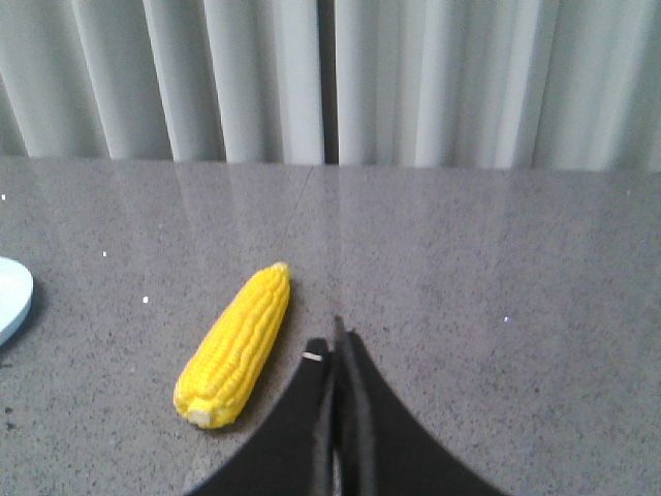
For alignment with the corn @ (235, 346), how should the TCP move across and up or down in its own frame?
Go 71 mm left and 133 mm down.

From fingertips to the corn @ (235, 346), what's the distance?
I'd put it at 266 mm.

